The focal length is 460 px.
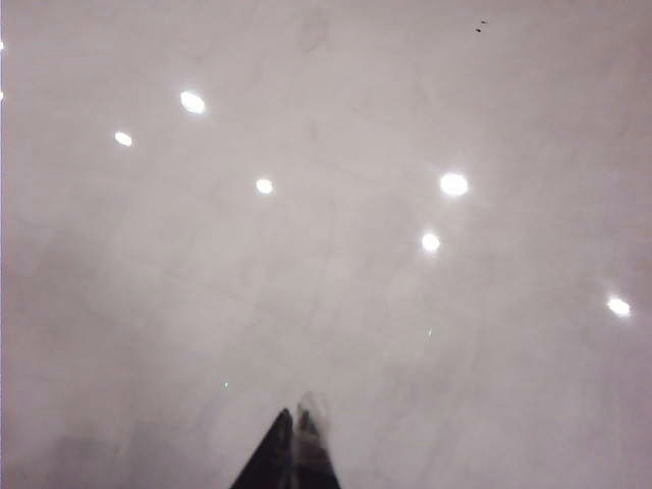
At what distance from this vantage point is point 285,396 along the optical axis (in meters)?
0.268

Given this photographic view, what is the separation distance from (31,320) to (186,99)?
6.60 inches

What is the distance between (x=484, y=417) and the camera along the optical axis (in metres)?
0.258

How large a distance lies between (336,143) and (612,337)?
0.198 meters

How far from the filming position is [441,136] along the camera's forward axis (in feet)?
0.966

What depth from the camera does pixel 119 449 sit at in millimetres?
267

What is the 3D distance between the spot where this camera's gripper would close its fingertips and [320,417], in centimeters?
18.0

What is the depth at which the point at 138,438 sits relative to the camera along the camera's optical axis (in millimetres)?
268

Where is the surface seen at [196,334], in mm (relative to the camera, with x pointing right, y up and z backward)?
(-81, -55, -276)

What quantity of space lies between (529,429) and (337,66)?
0.248 meters

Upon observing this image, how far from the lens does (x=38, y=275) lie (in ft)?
0.938

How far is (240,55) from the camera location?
1.026 ft

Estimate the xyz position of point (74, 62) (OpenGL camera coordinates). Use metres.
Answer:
(-0.174, 0.122, -0.315)

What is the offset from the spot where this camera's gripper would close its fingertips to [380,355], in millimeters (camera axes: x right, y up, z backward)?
(37, -28, -173)

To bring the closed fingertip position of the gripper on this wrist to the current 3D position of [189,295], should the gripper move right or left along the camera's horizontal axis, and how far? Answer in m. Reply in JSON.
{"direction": "left", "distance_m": 0.077}

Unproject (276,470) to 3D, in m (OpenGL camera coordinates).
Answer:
(-0.010, -0.039, -0.080)

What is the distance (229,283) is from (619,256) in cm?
23.1

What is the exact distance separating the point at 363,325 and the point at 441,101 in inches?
5.98

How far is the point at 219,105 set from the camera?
306mm

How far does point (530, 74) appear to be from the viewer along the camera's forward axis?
30.0cm

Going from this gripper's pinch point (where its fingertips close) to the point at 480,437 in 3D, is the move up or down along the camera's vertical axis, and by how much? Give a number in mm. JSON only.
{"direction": "down", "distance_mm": 70}

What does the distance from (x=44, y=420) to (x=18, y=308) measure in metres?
0.068
